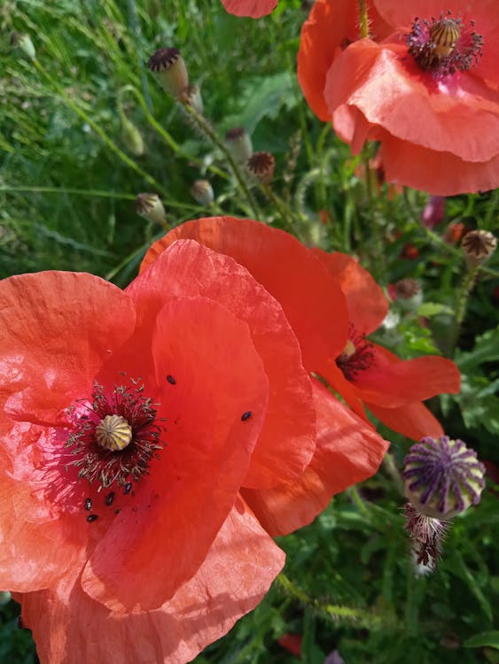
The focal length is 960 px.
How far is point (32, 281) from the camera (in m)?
0.162
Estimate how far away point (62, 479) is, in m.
0.173
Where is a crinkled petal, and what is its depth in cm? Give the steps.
Location: (185, 457)
Opposite edges: (137, 608), (230, 313)
Apparent size = sqrt((230 - 137)^2 + (608 - 313)^2) = 309 px
True size: about 5.2 cm
Distance from the camera = focal length * true size / apparent size = 960 * 5.2 / 309 = 16.2 cm
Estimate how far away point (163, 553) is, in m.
0.158
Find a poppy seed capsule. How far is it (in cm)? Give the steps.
Location: (442, 477)
Opposite edges: (417, 443), (466, 508)
Apparent size = sqrt((466 - 417)^2 + (508 - 443)^2) = 81 px
True size: about 1.3 cm
Distance from the camera = focal length * true size / apparent size = 960 * 1.3 / 81 = 15.4 cm
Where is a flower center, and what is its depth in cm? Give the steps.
Location: (114, 435)
Opposite edges: (97, 490), (133, 380)
Apparent size = sqrt((133 - 97)^2 + (490 - 380)^2) = 116 px
True size: about 2.1 cm
Distance from the camera = focal length * true size / apparent size = 960 * 2.1 / 116 = 17.4 cm
